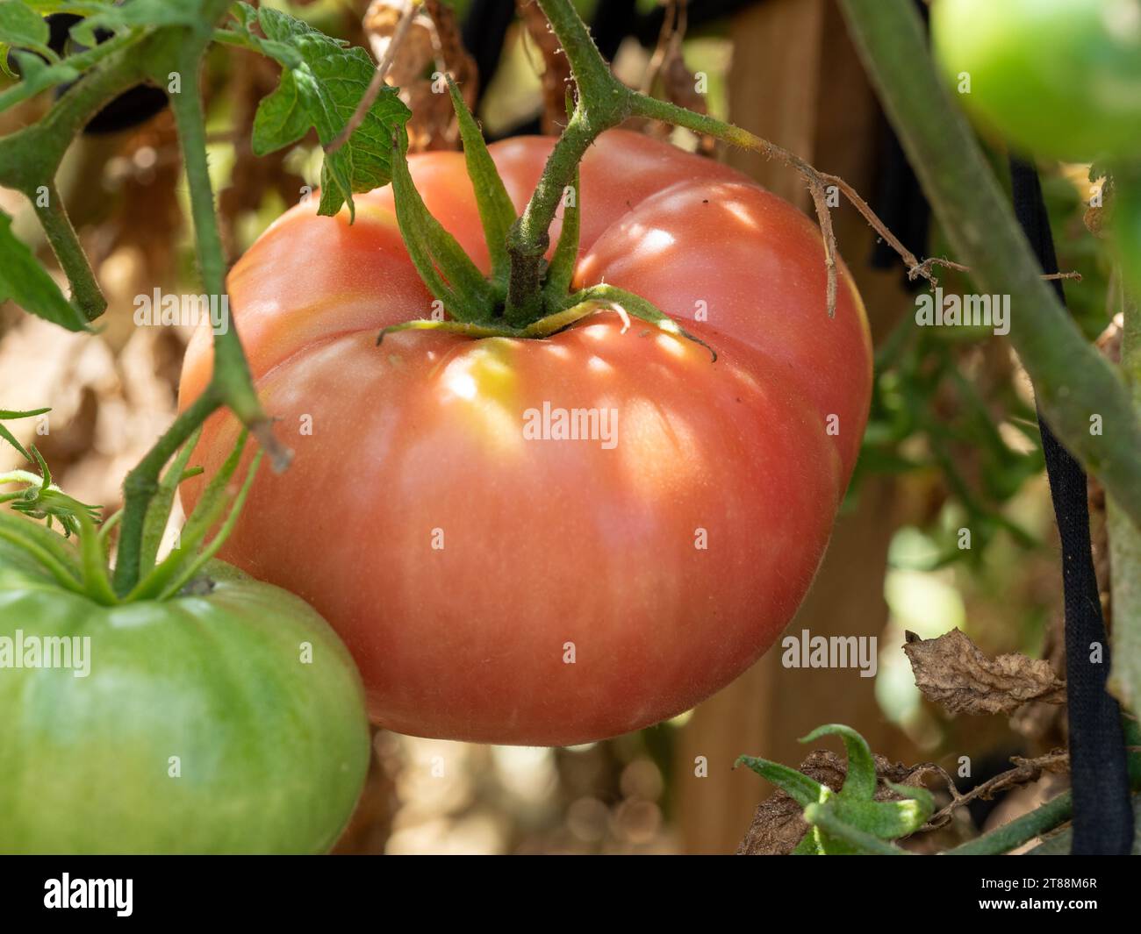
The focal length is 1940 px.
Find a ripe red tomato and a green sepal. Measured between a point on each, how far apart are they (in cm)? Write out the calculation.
Ripe red tomato: at (552, 519), depth ≈ 28.2 cm
Green sepal: at (484, 187), depth ≈ 31.1 cm
Gap in the image plane ≈ 5.4 cm
Depth gap = 31.1 - 28.2 = 2.9 cm
Total distance = √(gap in the image plane² + depth gap²) = √(5.4² + 2.9²) = 6.1 cm
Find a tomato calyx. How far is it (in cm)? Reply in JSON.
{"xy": [498, 221], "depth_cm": 31.6}
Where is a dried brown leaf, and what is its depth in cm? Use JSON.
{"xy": [978, 676], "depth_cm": 29.1}
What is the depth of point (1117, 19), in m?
0.188
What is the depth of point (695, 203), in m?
0.328
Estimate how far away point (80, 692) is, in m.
0.236
